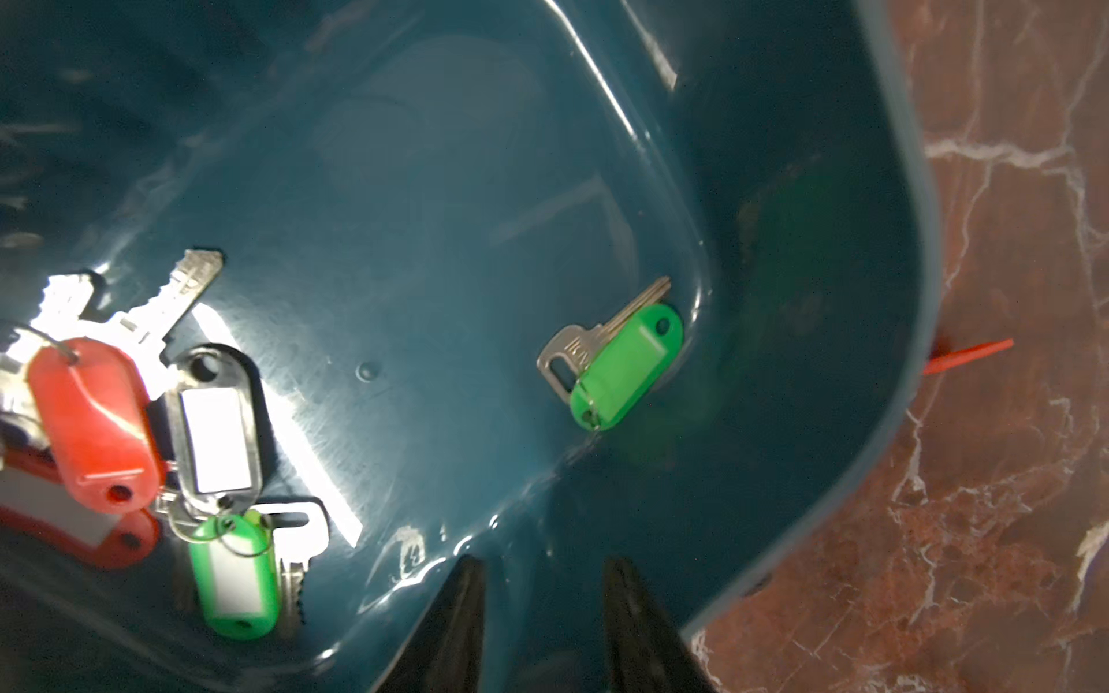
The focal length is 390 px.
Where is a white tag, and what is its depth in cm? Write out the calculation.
Location: (214, 410)
Edge pixels: (209, 388), (224, 491)
Size in pixels = sqrt((224 - 209)^2 + (491 - 388)^2) = 104 px
Real size ≈ 3.1 cm
Depth = focal length * real size / size in pixels = 390 * 3.1 / 104 = 11.6 cm
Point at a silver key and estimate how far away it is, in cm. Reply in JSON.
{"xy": [575, 345], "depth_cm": 13.2}
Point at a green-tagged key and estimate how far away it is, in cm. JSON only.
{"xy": [233, 561], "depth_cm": 12.5}
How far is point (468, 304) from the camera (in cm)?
12.3
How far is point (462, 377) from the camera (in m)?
0.128
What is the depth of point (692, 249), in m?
0.133
